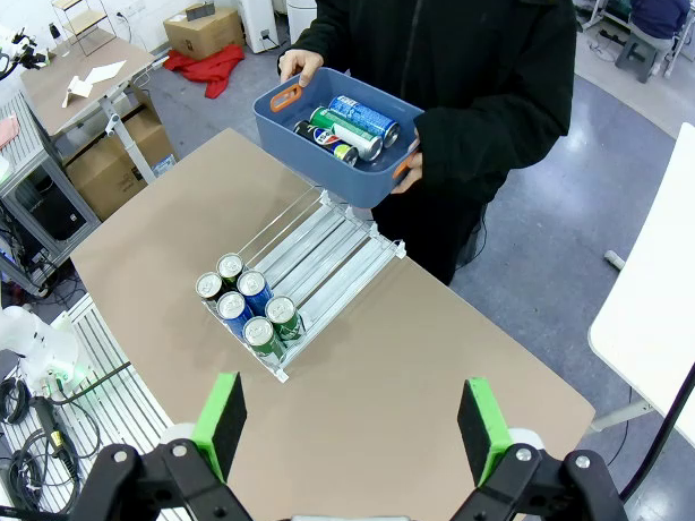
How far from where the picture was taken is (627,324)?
764 millimetres

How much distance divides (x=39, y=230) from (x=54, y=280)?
0.38 m

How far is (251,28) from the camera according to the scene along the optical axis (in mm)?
2616

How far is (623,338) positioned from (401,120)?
0.67 m

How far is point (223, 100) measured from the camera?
8.372 ft

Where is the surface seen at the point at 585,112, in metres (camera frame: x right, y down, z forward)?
(1.683, -1.057, 2.410)

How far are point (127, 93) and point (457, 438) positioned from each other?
247.8 cm

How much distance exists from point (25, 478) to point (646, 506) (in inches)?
89.69

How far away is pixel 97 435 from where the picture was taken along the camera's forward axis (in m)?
0.82

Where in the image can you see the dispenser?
(325,245)

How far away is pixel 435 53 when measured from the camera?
2.140 ft

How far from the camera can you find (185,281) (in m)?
0.88

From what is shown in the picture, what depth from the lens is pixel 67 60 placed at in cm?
168.9

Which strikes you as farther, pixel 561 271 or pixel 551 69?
pixel 561 271

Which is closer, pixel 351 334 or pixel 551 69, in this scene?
pixel 551 69

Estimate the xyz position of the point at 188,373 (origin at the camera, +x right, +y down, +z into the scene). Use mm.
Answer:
(-326, 229, 768)

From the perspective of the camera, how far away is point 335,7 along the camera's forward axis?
2.585 ft

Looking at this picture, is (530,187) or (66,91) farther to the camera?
(530,187)
